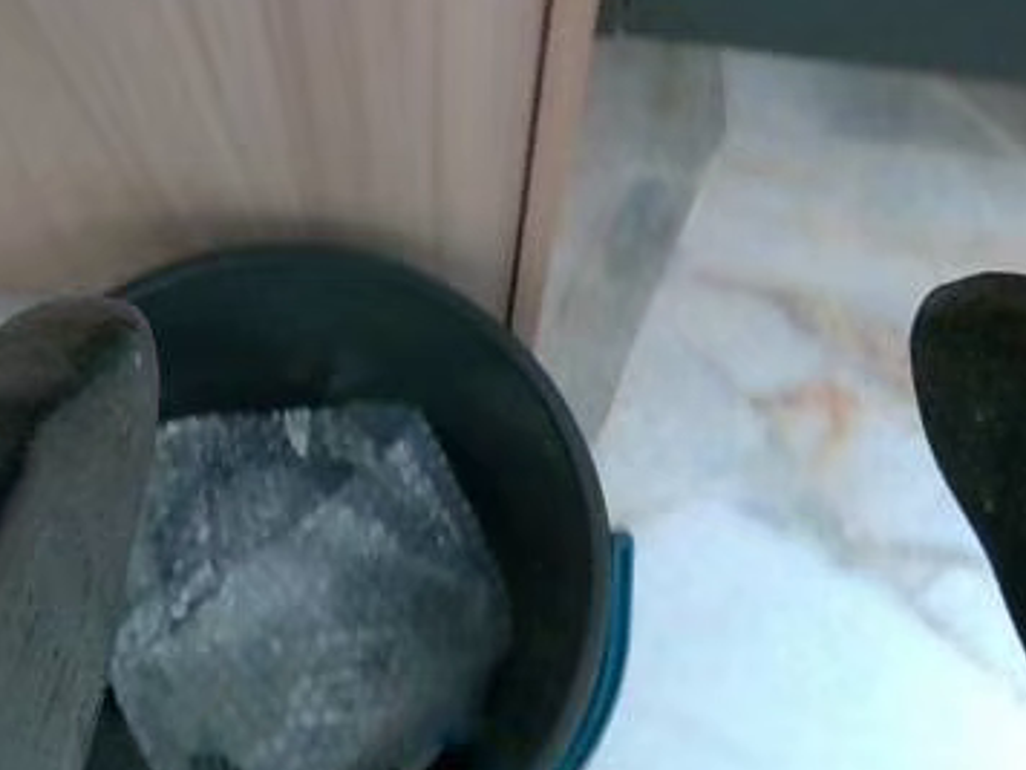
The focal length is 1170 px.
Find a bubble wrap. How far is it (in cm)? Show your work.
Pixel: (309, 641)
Opposite edges: (120, 700), (476, 522)
Size in the image = √((476 - 120)² + (700 - 522)²) = 398 px
Physical size ≈ 20.7 cm
Depth = focal length × physical size / size in the image = 1170 × 20.7 / 398 = 60.9 cm
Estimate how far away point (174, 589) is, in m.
0.627
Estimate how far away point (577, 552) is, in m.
0.505
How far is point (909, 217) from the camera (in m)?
0.843
